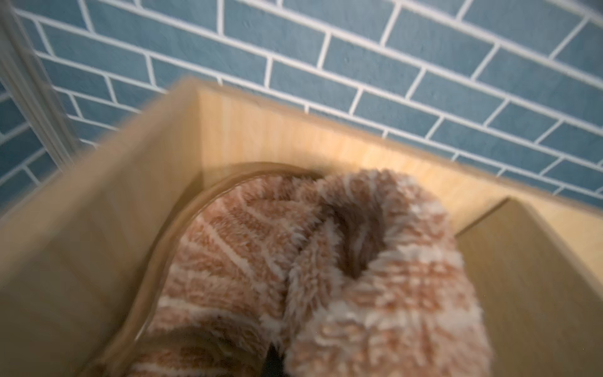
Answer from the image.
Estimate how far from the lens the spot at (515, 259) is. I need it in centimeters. I'd say 11.4 centimeters.
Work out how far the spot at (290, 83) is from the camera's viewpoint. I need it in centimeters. The camera is 28.7 centimeters from the spot at (290, 83).
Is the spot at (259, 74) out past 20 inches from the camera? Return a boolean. False
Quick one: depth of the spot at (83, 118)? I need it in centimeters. Its depth is about 33.9 centimeters.
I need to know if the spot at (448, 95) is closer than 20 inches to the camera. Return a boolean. True
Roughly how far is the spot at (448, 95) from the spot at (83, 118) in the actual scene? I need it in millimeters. Around 549 millimeters, point to point.
